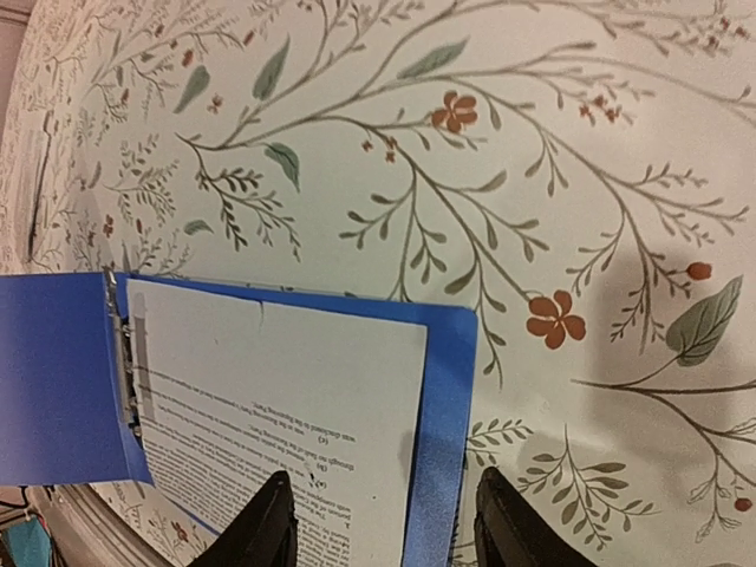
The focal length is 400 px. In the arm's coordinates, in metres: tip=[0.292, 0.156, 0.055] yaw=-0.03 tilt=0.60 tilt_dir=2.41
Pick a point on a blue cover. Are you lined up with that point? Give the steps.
Blue cover: pixel (443, 402)
Going straight down, the gripper lands at: (445, 423)
Gap right in the image: about -0.001 m
Gap up in the image: about 0.009 m
Image right, in the arm's axes = (cos(yaw), sin(yaw)) = (cos(-0.03), sin(-0.03)) = (1.000, -0.030)
Image up, in the arm's axes = (-sin(yaw), cos(yaw)) = (0.030, 1.000)
Move = gap right * image right + gap up * image up = -0.001 * (1.000, -0.030) + 0.009 * (0.030, 1.000) = (-0.001, 0.009) m
New position = tip + move = (0.292, 0.156) + (-0.001, 0.009) = (0.291, 0.165) m
Length of the move = sqrt((-0.001)^2 + 0.009^2) = 0.009 m
Lined up (within 0.02 m)? 0.009 < 0.02, so yes
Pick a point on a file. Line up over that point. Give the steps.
File: pixel (272, 402)
Going straight down, the gripper lands at: (445, 423)
Gap right in the image: about -0.080 m
Gap up in the image: about -0.004 m
Image right, in the arm's axes = (cos(yaw), sin(yaw)) = (cos(-0.03), sin(-0.03)) = (1.000, -0.030)
Image up, in the arm's axes = (-sin(yaw), cos(yaw)) = (0.030, 1.000)
Move = gap right * image right + gap up * image up = -0.080 * (1.000, -0.030) + (-0.004) * (0.030, 1.000) = (-0.080, -0.002) m
New position = tip + move = (0.292, 0.156) + (-0.080, -0.002) = (0.212, 0.154) m
Length of the move = sqrt((-0.080)^2 + (-0.002)^2) = 0.080 m
Lined up before the move (within 0.02 m)? 0.080 >= 0.02, so no
